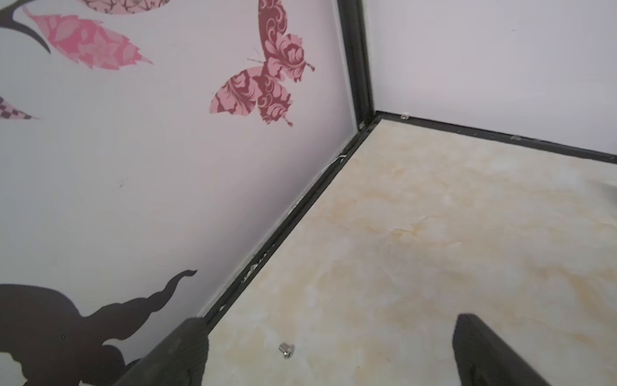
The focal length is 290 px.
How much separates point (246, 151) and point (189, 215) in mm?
106

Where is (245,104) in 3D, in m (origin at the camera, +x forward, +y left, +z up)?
(0.381, 0.081, 0.110)

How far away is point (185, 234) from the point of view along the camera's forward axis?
0.37 metres

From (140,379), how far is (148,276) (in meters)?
0.31

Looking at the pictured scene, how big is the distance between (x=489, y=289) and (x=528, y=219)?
3.90 inches

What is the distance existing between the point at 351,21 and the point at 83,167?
0.41m

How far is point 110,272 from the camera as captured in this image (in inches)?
12.43

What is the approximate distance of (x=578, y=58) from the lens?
33.7 cm

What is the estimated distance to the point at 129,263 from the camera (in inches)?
12.90

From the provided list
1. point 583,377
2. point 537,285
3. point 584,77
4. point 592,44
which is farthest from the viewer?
point 584,77

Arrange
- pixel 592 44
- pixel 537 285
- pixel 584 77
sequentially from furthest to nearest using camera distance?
pixel 584 77 → pixel 592 44 → pixel 537 285

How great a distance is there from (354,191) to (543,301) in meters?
0.24

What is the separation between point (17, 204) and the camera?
0.24 metres

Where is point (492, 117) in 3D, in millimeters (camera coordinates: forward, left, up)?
(443, -295, 114)

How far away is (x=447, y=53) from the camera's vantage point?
429 millimetres

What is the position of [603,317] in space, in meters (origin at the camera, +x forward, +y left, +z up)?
(0.247, -0.256, -0.101)

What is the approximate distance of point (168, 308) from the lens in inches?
14.86

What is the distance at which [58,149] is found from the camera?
0.823 feet

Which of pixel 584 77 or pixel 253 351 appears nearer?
pixel 253 351

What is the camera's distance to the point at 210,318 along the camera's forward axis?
355 millimetres

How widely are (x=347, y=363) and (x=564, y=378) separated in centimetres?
17.3

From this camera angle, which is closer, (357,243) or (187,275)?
(357,243)

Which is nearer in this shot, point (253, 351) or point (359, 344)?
point (359, 344)
